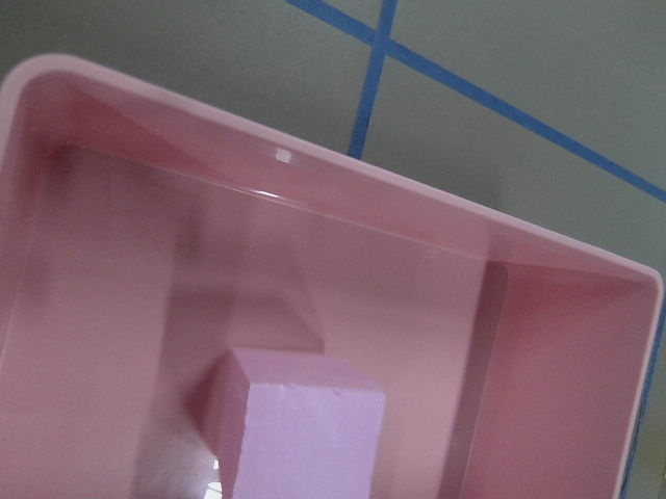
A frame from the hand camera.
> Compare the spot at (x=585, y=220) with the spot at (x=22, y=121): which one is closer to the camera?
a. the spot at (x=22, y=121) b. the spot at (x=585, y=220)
a. the spot at (x=22, y=121)
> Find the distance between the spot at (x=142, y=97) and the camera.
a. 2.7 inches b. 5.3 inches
b. 5.3 inches
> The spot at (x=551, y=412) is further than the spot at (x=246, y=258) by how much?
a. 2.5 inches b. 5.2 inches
a. 2.5 inches
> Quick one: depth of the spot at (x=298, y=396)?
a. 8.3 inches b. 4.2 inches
a. 8.3 inches
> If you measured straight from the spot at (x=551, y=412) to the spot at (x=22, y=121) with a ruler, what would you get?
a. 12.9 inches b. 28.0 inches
a. 12.9 inches
